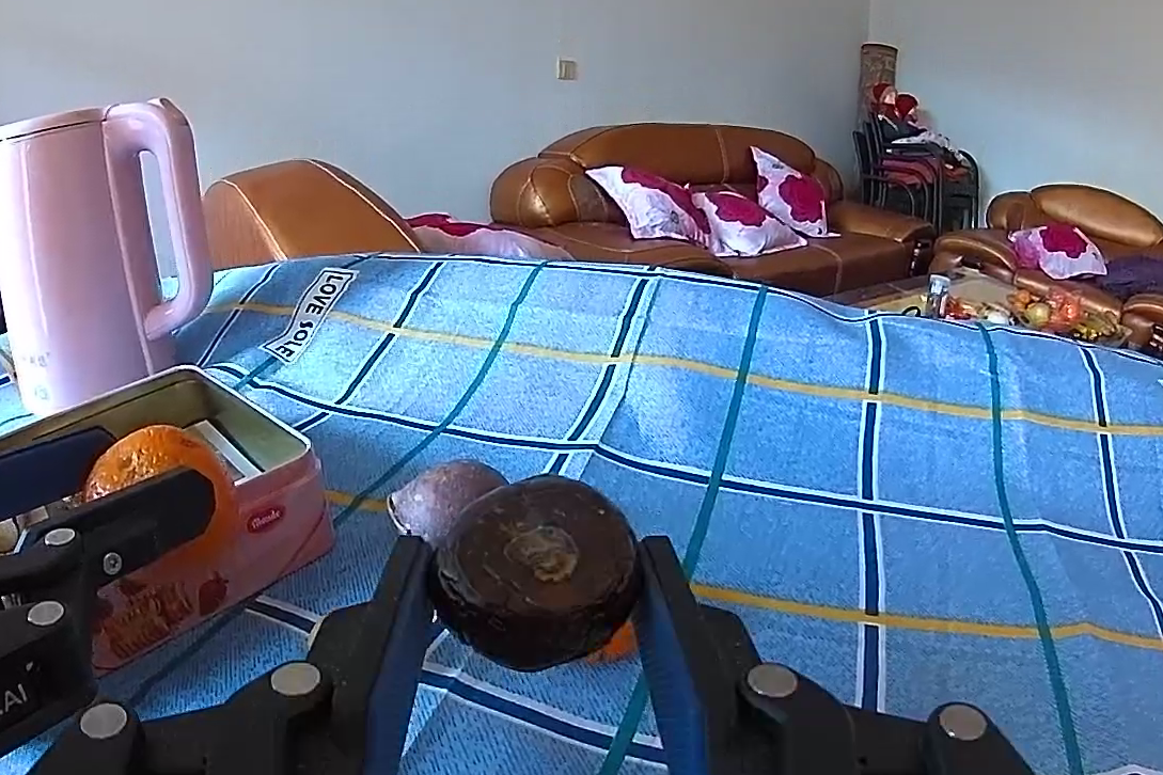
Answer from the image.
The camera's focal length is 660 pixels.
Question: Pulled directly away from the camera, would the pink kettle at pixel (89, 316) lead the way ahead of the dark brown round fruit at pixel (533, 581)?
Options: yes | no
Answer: yes

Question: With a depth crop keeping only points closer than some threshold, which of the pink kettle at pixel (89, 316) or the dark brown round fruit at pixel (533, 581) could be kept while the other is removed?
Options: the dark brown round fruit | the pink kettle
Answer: the dark brown round fruit

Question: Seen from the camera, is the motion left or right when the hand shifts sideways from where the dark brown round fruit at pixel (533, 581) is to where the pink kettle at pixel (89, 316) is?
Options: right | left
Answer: left

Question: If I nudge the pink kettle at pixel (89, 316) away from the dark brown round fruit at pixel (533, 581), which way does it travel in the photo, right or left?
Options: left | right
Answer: left

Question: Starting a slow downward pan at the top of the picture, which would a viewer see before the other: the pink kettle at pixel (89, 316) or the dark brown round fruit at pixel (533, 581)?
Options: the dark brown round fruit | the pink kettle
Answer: the pink kettle

